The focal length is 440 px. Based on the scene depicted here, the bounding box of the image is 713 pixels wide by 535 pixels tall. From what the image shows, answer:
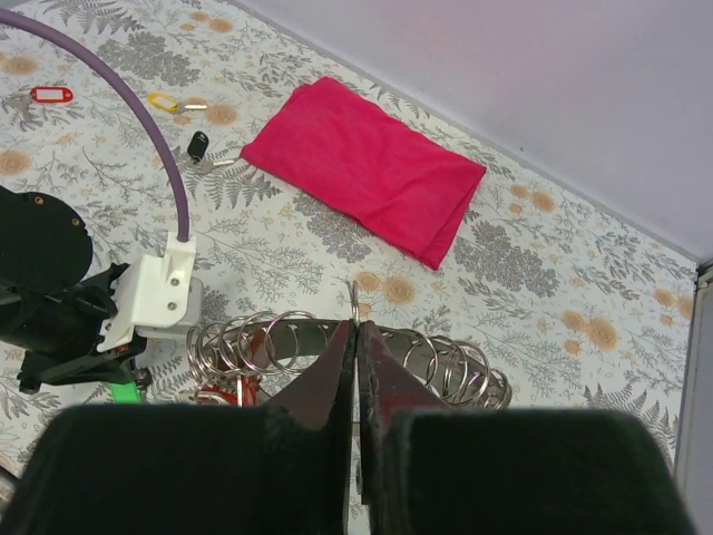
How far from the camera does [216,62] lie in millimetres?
688

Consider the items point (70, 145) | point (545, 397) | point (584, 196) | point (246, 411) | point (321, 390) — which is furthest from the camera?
point (584, 196)

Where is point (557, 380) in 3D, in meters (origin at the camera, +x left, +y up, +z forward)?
(-0.240, -0.131, 0.527)

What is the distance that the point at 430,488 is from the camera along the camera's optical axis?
0.100 ft

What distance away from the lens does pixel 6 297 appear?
24.2 cm

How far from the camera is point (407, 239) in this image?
22.37 inches

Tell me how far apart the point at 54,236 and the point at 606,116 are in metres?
0.686

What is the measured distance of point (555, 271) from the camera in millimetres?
613

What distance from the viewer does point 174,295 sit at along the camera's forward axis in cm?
30.3

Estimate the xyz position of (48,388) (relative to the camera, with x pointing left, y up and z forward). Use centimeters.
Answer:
(29.7, -11.0, 41.0)

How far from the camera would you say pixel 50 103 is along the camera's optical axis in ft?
1.904

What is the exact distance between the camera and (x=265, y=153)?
1.952 feet

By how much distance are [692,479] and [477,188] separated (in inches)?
17.94

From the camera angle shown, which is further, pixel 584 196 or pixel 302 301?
pixel 584 196

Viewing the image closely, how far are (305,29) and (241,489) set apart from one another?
2.837 ft

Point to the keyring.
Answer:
(198,146)

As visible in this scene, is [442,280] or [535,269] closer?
[442,280]

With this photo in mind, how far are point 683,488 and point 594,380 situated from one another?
148 mm
